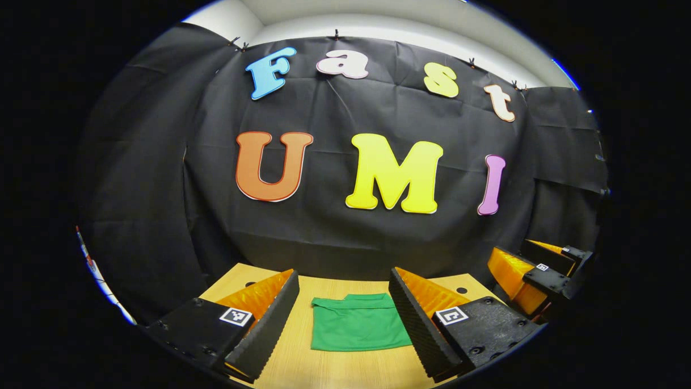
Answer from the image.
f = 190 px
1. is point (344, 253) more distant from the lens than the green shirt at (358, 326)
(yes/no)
yes
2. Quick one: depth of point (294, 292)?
0.122m
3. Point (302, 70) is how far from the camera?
0.565m
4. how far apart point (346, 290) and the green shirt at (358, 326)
0.196m
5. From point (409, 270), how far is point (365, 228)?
0.279m
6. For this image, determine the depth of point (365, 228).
0.609m
